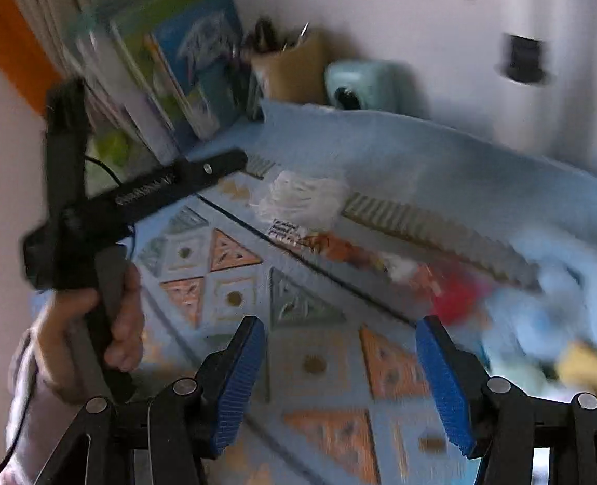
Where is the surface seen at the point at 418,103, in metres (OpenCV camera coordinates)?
(0.136, -0.161, 0.327)

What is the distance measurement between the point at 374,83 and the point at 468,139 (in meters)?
0.130

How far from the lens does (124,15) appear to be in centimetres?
30.6

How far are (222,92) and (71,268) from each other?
0.374m

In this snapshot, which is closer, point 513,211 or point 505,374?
point 505,374

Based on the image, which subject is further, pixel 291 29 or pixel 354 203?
pixel 291 29

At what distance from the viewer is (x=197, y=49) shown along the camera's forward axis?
15.13 inches

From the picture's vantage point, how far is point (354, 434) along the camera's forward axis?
185mm

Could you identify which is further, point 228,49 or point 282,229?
point 228,49

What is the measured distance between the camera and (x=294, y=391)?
0.714ft

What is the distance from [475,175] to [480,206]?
2.9 cm

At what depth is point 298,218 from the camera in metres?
0.321

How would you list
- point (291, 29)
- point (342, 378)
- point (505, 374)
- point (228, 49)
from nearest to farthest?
1. point (505, 374)
2. point (342, 378)
3. point (291, 29)
4. point (228, 49)

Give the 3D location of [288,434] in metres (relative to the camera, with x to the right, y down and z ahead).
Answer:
(-0.010, 0.136, 0.199)

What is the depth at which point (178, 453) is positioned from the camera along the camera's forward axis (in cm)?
5.4

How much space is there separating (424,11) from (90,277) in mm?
355

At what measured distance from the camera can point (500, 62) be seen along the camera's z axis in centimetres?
21.7

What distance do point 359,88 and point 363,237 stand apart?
0.560 feet

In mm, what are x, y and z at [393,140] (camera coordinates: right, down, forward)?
(91, -99, 290)

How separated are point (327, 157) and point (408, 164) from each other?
0.096 meters

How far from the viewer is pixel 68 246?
0.155 metres

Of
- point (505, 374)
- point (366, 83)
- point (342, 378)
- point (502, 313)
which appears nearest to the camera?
point (505, 374)

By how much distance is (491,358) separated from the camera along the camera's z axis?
17.4 cm
